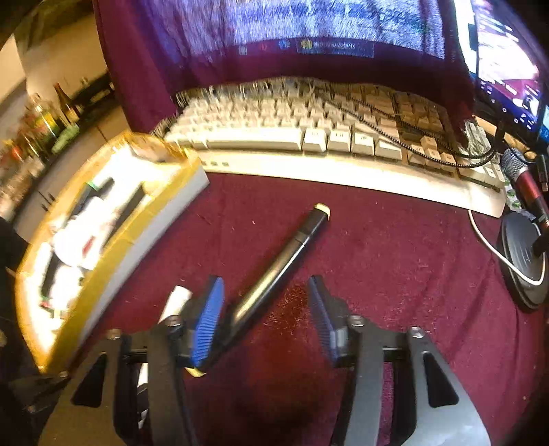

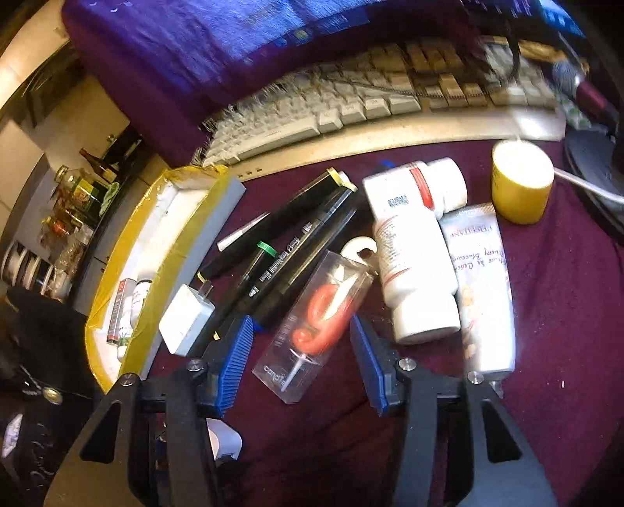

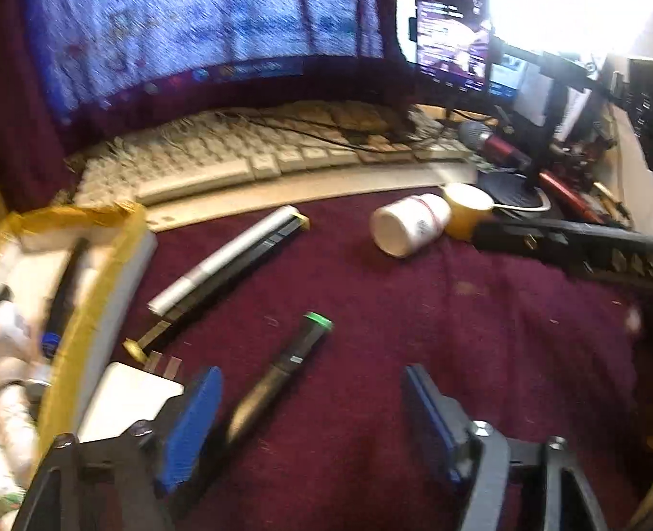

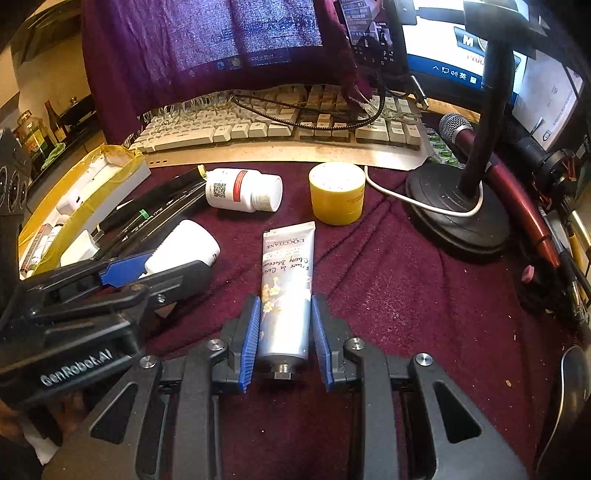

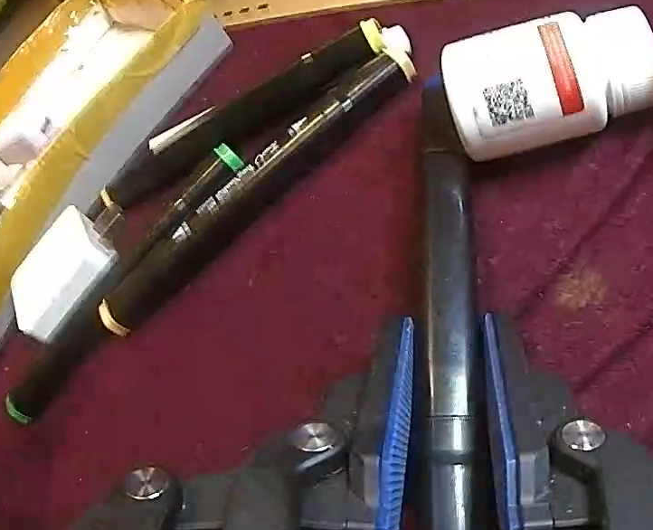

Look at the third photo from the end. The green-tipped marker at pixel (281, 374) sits 0.125 metres from the camera.
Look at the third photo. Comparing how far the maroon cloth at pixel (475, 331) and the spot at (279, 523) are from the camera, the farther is the maroon cloth at pixel (475, 331).
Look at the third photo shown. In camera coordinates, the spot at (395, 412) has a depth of 0.125 metres.
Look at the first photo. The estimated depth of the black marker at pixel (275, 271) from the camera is 0.129 metres.
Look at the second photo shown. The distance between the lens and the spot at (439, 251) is 0.093 metres.
